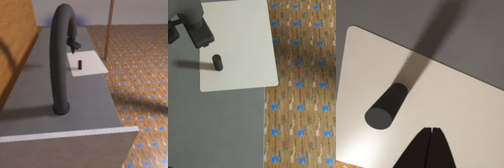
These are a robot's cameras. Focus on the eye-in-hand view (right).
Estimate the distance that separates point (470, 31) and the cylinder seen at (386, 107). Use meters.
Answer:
0.139 meters.
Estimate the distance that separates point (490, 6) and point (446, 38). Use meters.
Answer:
0.065 meters.
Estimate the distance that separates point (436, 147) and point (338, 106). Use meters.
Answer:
0.215 meters.
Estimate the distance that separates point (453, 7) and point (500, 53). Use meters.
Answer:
0.087 meters.
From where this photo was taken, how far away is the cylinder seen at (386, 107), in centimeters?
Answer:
14.9 centimeters.
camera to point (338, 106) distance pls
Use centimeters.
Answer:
24.1 centimeters.
